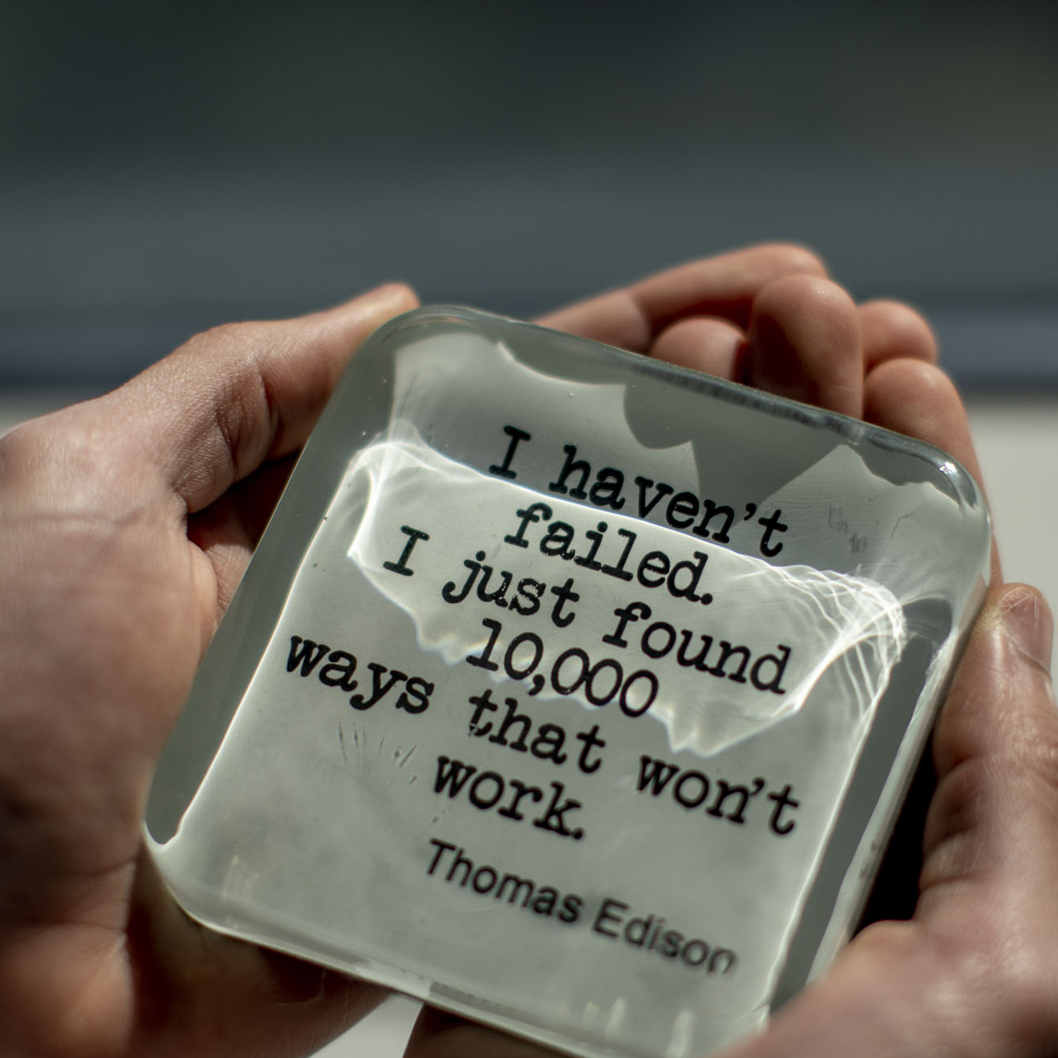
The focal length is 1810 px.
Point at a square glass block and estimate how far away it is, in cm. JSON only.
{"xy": [572, 687], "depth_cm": 24.4}
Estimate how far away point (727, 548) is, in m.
0.25
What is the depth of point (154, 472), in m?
0.27
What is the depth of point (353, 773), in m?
0.24
